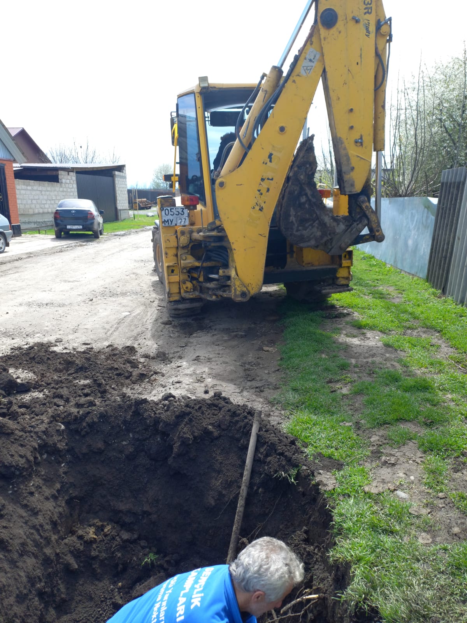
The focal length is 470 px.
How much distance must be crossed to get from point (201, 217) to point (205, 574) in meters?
5.38

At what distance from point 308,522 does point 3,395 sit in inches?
133

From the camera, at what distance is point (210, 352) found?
20.4ft

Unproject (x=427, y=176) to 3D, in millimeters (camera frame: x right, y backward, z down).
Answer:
(5506, -13281, -3808)

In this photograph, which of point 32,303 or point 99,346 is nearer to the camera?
point 99,346

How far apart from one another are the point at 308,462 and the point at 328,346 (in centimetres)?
244

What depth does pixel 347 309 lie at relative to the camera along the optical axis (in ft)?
25.6

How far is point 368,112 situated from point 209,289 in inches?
121

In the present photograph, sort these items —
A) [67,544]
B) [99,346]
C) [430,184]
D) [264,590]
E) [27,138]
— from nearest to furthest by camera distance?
[264,590] < [67,544] < [99,346] < [430,184] < [27,138]

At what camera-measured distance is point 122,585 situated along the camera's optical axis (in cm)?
384

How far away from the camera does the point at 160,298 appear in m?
9.41

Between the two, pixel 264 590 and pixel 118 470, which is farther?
pixel 118 470

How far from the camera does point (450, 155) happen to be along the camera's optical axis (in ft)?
43.3

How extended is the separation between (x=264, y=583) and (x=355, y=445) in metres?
1.98

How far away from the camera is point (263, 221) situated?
19.5 feet

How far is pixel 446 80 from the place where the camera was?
1411 centimetres

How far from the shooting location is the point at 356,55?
18.0 ft

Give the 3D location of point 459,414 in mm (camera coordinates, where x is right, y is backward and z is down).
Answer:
(2042, -4238, 930)

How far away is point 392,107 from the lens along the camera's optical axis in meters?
13.0

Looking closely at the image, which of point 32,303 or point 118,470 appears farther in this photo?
point 32,303

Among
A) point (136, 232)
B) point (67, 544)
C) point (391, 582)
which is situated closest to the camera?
point (391, 582)

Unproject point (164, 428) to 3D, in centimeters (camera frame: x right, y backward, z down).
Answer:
(-65, -442, 110)

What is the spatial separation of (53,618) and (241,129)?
212 inches
